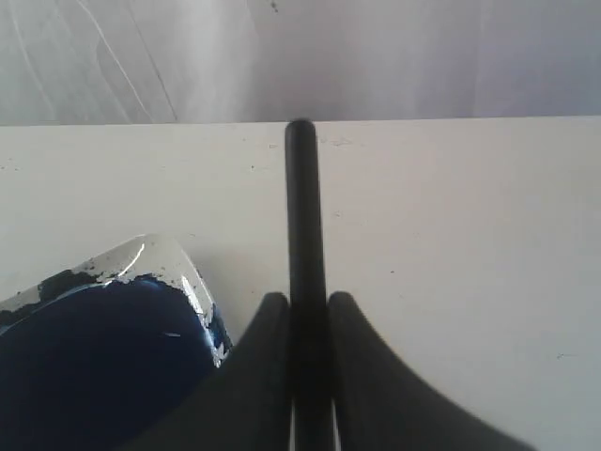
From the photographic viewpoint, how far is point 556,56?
49.6 cm

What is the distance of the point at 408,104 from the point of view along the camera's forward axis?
577 millimetres

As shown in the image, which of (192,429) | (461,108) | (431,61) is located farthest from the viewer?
(461,108)

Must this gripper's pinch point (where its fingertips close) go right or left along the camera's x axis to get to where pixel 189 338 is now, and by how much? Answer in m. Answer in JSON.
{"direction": "left", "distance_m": 0.084}

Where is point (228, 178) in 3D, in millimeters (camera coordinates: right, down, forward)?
(-73, -29, 476)

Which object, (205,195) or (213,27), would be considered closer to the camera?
(205,195)

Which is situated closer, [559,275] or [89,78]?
[559,275]

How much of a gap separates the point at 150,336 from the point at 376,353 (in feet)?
1.02

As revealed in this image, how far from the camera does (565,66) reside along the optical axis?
0.50 metres

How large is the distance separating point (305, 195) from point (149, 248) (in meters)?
0.32

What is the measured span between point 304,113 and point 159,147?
193 mm

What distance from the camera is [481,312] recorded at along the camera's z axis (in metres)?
0.33

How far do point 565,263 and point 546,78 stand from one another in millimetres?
263

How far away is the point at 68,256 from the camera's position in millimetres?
442

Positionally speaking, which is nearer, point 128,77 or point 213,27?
point 213,27

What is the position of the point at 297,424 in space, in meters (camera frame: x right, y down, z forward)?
(0.000, 0.049, 0.104)

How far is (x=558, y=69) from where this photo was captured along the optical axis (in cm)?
50.6

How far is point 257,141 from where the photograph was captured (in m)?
0.51

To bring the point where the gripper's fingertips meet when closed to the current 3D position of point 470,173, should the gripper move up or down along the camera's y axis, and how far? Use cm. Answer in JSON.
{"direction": "up", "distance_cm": 6.3}

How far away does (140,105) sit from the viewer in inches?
27.21

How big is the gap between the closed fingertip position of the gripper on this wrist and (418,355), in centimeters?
22.4

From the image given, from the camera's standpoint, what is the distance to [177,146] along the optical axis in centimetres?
52.9

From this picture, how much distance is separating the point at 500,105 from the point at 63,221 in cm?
50.3

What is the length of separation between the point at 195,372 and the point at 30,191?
0.33m

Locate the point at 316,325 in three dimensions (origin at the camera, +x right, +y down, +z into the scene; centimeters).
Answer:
(0.4, 2.8, 10.7)

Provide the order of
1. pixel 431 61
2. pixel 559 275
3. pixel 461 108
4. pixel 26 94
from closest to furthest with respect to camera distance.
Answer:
pixel 559 275 < pixel 431 61 < pixel 461 108 < pixel 26 94

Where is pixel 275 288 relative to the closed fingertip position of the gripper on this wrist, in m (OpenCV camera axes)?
(-0.021, 0.034, 0.254)
